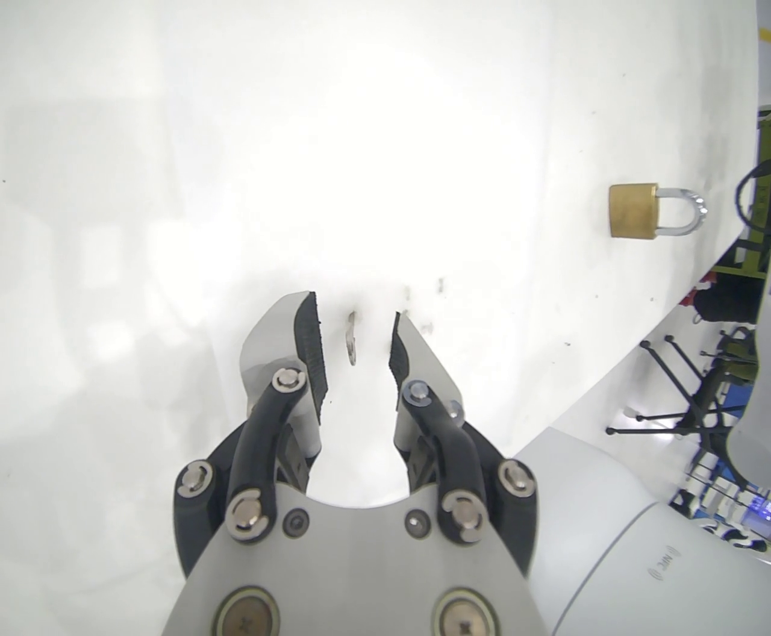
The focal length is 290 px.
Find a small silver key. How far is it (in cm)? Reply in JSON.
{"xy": [352, 348], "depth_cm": 15.6}
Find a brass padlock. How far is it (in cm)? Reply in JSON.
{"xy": [630, 209], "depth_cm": 21.8}
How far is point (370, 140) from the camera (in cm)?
13.5
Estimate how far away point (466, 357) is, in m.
0.21
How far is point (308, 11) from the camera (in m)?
0.11
